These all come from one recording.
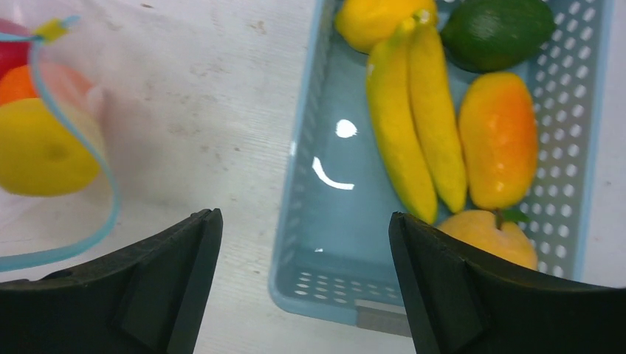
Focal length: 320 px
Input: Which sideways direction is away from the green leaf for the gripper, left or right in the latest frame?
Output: Left
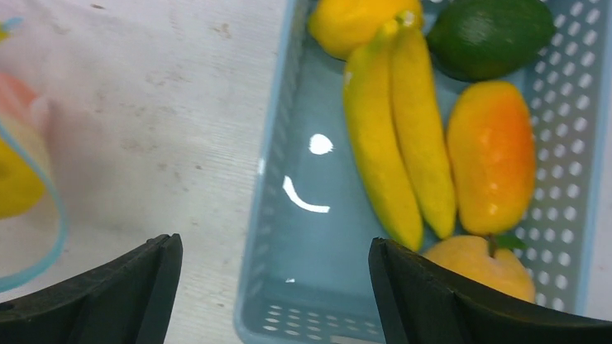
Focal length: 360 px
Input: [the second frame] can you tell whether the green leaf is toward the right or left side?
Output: Right
